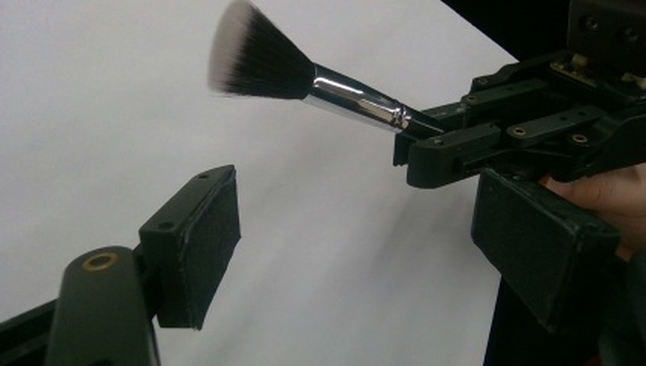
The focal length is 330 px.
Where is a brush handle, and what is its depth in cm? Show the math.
Pixel: (340, 95)
Edges: (370, 123), (381, 93)
Apparent size = sqrt((381 - 370)^2 + (123 - 93)^2) = 32 px
True size ≈ 1.2 cm
Distance from the camera = focal length * true size / apparent size = 330 * 1.2 / 32 = 12.4 cm
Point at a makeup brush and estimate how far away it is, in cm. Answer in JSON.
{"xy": [259, 64], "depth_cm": 9.7}
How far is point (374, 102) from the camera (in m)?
0.125
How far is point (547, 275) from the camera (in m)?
0.072
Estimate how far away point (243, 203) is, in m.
0.204
